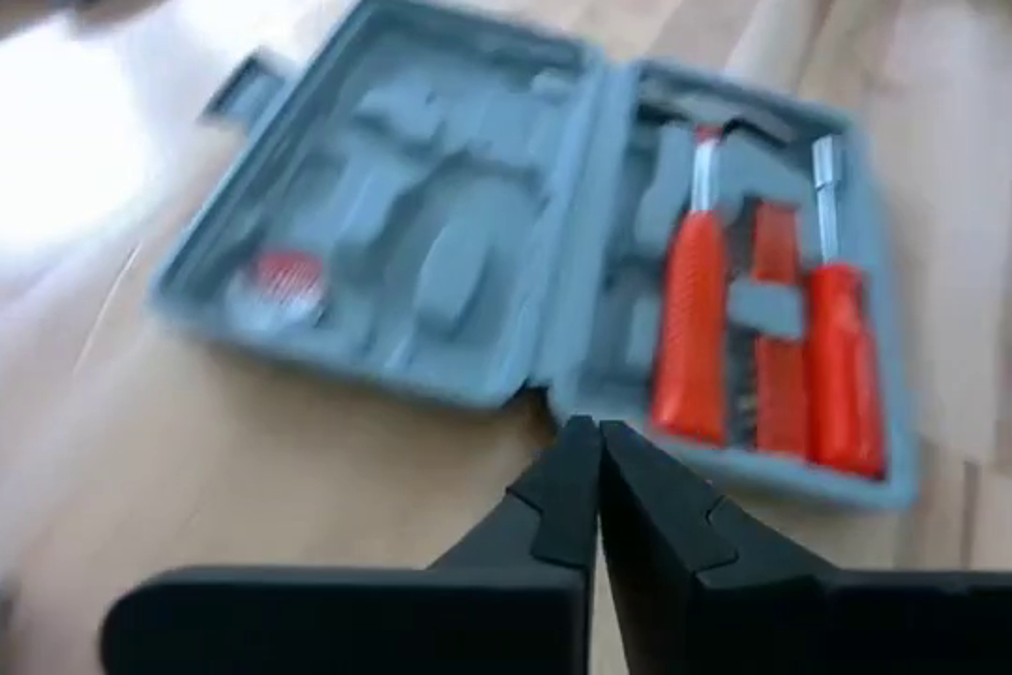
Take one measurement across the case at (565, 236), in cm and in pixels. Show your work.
Real size ≈ 25.2 cm
Edge pixels: (245, 148), (897, 329)
Size in pixels = √((897 − 245)² + (329 − 148)²) = 677 px
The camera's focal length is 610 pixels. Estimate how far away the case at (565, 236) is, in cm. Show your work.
Depth = focal length × real size ÷ size in pixels = 610 × 25.2 ÷ 677 = 22.7 cm
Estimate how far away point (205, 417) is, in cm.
19.2
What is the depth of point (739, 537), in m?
0.065
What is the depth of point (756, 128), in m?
0.288
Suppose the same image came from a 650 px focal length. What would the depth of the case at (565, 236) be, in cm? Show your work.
Depth = focal length × real size ÷ size in pixels = 650 × 25.2 ÷ 677 = 24.2 cm
